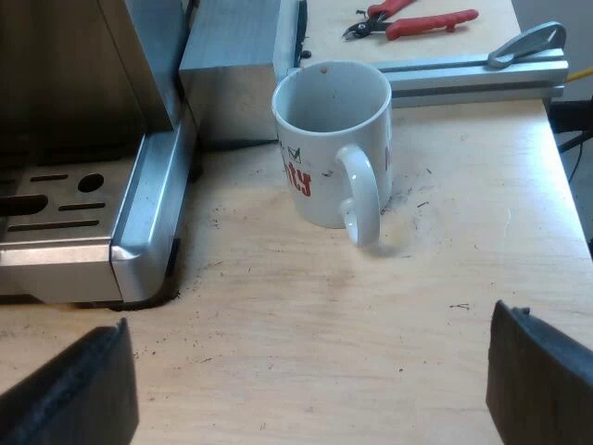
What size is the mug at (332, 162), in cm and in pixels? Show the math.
Actual span: about 12.6 cm
Edges: (332, 60), (332, 227)
Apparent span = 227 - 60 = 167 px
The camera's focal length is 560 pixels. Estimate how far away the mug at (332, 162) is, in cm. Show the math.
Distance = focal length * actual span / apparent span = 560 * 12.6 / 167 = 42.3 cm
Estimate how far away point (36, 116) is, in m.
0.450
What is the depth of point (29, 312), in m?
0.431
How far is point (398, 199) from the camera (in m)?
0.457
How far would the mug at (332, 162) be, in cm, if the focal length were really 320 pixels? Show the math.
Distance = focal length * actual span / apparent span = 320 * 12.6 / 167 = 24.1 cm
